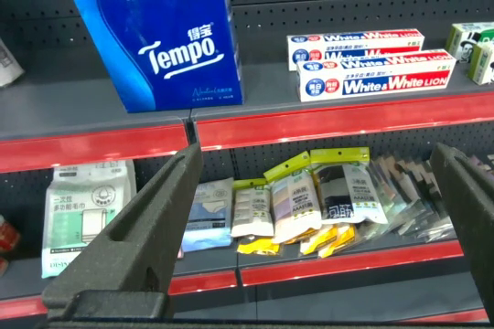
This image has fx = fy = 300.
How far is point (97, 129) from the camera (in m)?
0.386
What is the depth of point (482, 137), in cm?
90.0
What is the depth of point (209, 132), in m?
0.393
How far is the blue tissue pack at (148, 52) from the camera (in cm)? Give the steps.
Actual size ≈ 16.1 cm
Endpoints: (101, 56), (236, 46)
Size in pixels = √((236 − 101)² + (56 − 46)²) = 135 px
Depth = focal length × actual size ÷ size in pixels = 300 × 16.1 ÷ 135 = 35.8 cm
